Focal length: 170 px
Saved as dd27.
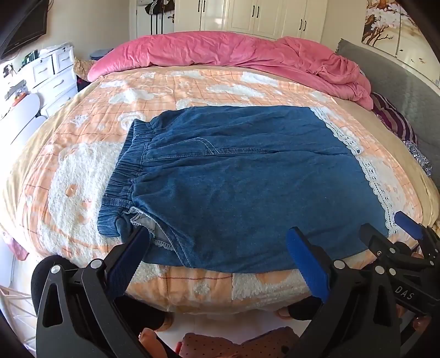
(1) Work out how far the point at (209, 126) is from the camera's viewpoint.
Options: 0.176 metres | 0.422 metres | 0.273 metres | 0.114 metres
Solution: 0.273 metres
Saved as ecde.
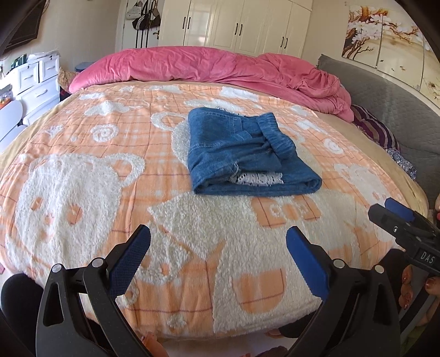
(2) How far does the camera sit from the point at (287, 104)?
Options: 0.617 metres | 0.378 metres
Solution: 0.617 metres
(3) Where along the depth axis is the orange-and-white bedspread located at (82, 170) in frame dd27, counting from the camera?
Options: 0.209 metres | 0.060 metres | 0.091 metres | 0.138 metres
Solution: 0.209 metres
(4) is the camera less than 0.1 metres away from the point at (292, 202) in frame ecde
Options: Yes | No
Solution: No
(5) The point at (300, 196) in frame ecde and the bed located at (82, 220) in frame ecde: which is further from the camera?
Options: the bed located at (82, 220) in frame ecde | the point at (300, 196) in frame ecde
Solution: the point at (300, 196) in frame ecde
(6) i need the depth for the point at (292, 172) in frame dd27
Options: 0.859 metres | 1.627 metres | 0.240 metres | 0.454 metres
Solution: 0.240 metres
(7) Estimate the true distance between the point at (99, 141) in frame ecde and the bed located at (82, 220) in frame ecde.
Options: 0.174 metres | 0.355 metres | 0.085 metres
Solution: 0.174 metres
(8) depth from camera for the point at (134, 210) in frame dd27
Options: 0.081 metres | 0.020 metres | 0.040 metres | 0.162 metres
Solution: 0.162 metres
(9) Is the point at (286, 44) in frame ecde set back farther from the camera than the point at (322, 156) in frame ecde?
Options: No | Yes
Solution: Yes
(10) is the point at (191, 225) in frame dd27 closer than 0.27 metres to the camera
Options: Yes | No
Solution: Yes
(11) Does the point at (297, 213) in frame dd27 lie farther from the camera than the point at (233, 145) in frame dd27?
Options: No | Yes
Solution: No
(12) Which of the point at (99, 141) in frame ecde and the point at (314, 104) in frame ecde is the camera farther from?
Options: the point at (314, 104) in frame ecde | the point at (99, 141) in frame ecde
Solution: the point at (314, 104) in frame ecde
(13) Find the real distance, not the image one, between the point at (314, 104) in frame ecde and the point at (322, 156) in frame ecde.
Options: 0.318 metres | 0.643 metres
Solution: 0.643 metres
